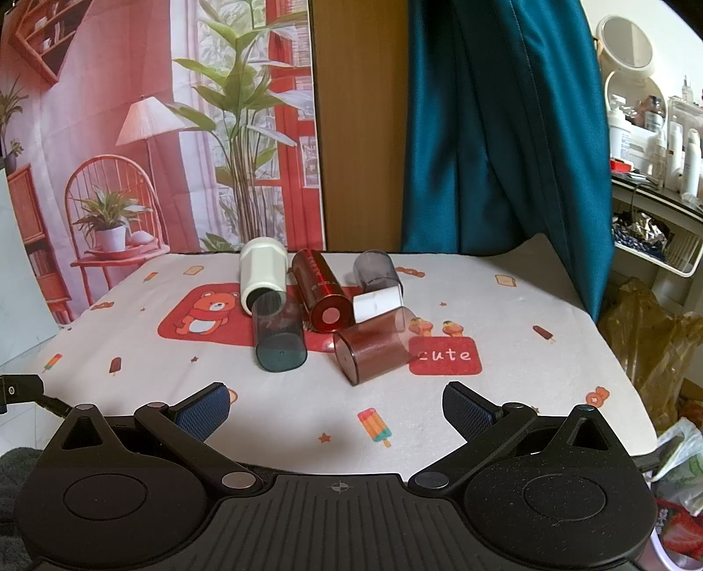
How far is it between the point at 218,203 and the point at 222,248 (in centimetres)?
14.0

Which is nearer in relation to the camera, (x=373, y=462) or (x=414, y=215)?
(x=373, y=462)

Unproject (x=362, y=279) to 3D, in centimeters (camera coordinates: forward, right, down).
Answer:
(51.2, 3.5, -4.4)

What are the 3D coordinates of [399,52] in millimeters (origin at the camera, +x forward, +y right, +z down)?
(494, 117, -501)

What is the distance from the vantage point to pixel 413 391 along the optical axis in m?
0.357

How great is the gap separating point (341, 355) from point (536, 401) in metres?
0.238

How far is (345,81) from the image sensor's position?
625 mm

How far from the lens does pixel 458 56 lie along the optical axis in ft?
1.353

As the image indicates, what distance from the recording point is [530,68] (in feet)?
1.015

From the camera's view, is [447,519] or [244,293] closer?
[447,519]

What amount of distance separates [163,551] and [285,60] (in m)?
0.913

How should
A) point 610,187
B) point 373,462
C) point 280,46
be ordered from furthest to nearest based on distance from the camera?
point 280,46 > point 610,187 > point 373,462

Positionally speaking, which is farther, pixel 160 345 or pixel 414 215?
pixel 414 215

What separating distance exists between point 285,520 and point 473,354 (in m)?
0.400

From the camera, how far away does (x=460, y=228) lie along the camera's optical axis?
0.637m

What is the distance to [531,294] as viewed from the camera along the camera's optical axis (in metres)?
0.517

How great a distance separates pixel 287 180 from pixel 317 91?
0.845ft

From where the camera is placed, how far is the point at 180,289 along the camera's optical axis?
0.596m

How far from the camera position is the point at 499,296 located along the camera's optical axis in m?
0.515

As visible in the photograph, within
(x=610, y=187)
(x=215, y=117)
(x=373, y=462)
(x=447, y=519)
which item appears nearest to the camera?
(x=447, y=519)

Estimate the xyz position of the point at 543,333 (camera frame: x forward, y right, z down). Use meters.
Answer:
(0.421, 0.303, 0.038)

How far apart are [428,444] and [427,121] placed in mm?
529

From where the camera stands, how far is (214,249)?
931 mm
